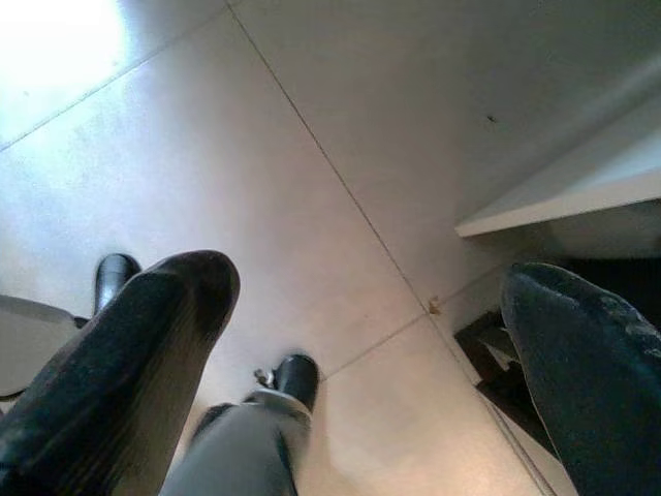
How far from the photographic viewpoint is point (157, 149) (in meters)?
0.624

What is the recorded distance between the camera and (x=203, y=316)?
0.080 meters

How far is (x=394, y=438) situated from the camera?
62.8 centimetres

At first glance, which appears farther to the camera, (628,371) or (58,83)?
(58,83)

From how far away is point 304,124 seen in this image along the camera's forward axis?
0.637 metres

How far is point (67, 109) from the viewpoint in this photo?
629 millimetres

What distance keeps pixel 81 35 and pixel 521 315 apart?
29.99 inches

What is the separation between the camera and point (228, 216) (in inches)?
24.62

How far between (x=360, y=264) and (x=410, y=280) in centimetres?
8.0

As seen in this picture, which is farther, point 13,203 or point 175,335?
point 13,203

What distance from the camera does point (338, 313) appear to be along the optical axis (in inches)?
24.80

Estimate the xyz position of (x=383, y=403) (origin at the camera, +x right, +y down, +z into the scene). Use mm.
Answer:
(80, 241, 629)

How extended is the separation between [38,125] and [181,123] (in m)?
0.214

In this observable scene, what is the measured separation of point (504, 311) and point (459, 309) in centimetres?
56.6

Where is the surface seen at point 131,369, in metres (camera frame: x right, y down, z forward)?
(-0.028, 0.018, 0.058)

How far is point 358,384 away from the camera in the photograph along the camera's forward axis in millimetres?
629

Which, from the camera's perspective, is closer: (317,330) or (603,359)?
(603,359)

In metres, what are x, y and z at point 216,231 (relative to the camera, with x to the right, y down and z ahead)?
(-0.171, -0.017, 0.624)

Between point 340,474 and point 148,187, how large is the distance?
0.517 metres

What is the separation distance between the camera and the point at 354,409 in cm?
62.8
